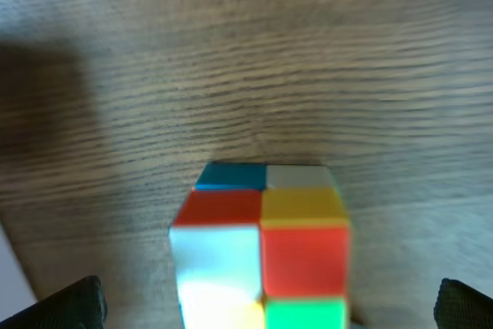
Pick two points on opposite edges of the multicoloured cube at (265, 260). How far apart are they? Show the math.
True size ~ 4.8 cm
Edge pixels: (174, 260), (348, 260)
Apparent size = 348 - 174 = 174 px
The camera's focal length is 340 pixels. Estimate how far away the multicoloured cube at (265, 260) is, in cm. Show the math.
Distance = focal length * true size / apparent size = 340 * 4.8 / 174 = 9.4 cm
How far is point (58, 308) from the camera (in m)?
0.074
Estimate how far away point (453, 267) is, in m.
0.152
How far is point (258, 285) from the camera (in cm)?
9.4
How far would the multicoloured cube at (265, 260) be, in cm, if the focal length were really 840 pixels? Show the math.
Distance = focal length * true size / apparent size = 840 * 4.8 / 174 = 23.2 cm
